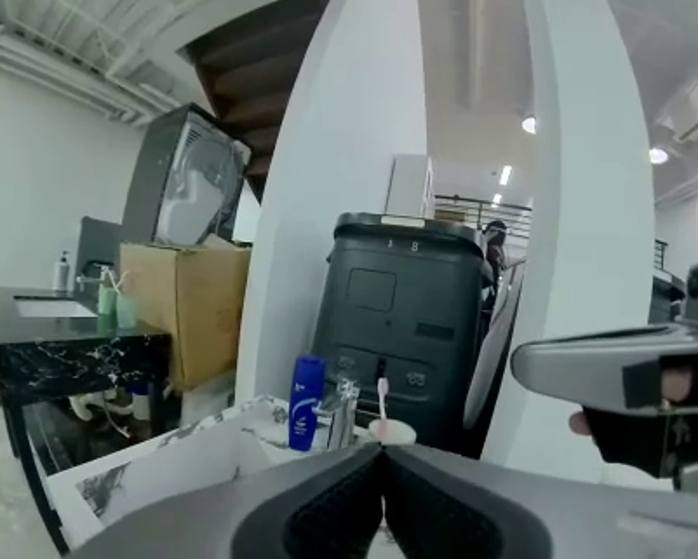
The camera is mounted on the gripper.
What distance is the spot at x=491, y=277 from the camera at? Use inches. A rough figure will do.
33 inches
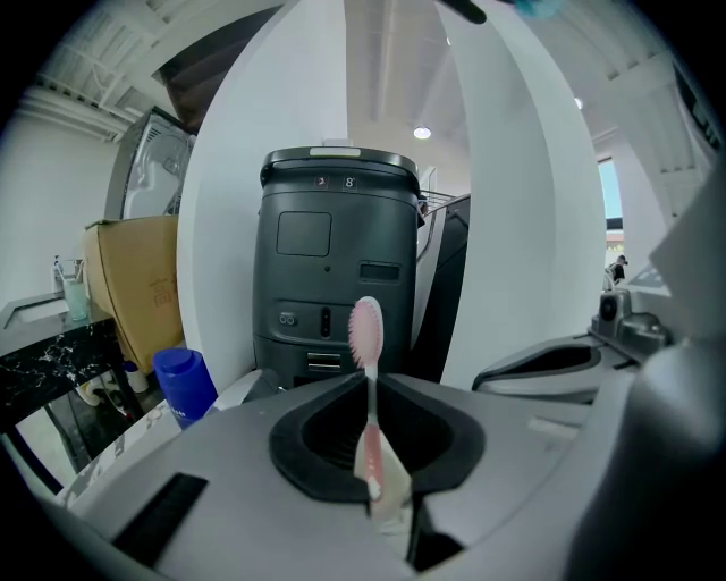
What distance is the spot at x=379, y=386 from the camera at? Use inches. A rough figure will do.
4 inches
